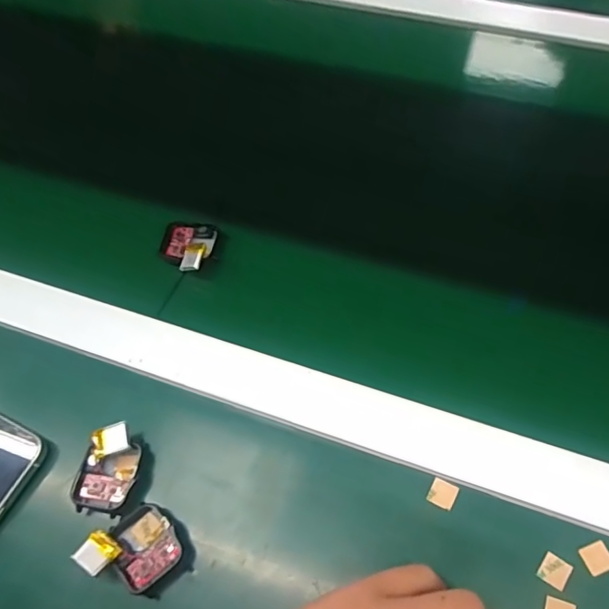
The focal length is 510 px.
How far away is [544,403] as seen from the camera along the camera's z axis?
2.164 feet

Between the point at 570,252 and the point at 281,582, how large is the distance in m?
0.989

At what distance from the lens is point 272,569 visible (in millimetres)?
284

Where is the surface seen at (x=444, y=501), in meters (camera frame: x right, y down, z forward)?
(0.084, 0.118, 0.286)

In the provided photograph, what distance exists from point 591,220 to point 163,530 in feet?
3.365

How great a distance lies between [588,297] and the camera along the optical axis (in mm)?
1027

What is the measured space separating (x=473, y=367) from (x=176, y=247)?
471 millimetres

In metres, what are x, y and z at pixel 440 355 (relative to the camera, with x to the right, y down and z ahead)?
(0.202, 0.078, 0.728)

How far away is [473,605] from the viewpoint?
0.712ft

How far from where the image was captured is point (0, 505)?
0.322m

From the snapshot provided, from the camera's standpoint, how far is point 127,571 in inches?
11.38

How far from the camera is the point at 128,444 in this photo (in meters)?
0.324

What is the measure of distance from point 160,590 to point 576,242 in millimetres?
1031

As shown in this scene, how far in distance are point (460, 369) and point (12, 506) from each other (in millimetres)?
565

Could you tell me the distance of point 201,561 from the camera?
29.4cm

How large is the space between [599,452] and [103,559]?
0.589 metres

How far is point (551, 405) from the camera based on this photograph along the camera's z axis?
0.656 metres

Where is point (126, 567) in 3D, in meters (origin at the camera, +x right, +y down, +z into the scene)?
(-0.100, 0.152, 0.291)
